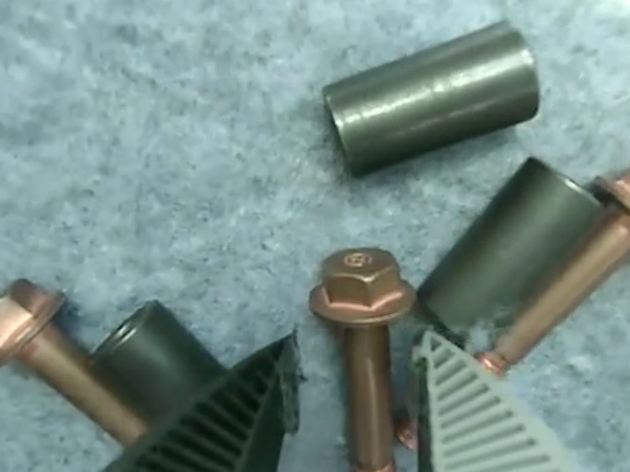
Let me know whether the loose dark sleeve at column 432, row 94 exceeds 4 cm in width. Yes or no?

no

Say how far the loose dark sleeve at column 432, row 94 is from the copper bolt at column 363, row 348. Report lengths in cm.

5.1 cm

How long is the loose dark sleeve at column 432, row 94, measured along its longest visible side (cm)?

3.6 cm

